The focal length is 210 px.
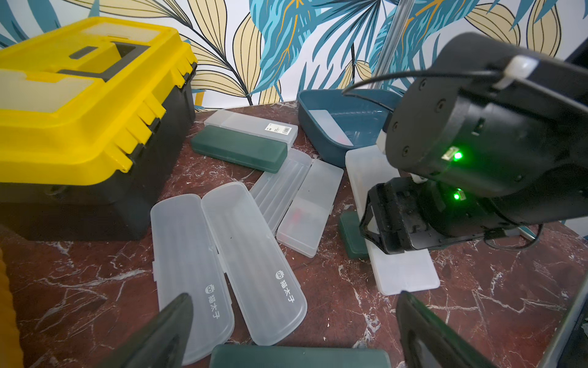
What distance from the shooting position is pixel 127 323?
0.239 meters

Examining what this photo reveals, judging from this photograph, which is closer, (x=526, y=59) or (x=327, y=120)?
(x=526, y=59)

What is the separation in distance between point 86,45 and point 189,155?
20.7cm

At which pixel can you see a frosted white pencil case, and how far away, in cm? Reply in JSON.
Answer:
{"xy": [405, 273], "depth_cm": 22.2}

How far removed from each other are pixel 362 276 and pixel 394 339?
3.12 inches

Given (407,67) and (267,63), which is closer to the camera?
(267,63)

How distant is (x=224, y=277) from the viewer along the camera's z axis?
27.6 cm

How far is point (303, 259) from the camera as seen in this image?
1.065 ft

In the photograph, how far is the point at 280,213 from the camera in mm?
366

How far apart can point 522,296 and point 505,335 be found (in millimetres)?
91

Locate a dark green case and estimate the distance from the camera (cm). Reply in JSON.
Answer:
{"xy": [299, 356], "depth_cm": 22.4}

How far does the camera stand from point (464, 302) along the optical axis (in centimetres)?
31.6

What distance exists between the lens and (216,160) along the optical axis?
0.438 m

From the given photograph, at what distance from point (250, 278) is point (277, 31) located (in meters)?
0.587

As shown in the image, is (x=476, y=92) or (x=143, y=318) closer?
(x=476, y=92)

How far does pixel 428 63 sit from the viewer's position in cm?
68.6

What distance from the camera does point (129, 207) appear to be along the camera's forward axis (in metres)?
0.259

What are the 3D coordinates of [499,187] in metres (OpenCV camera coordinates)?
(0.106, 0.002, 0.106)

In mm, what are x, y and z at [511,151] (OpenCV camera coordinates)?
(103, -14, 97)
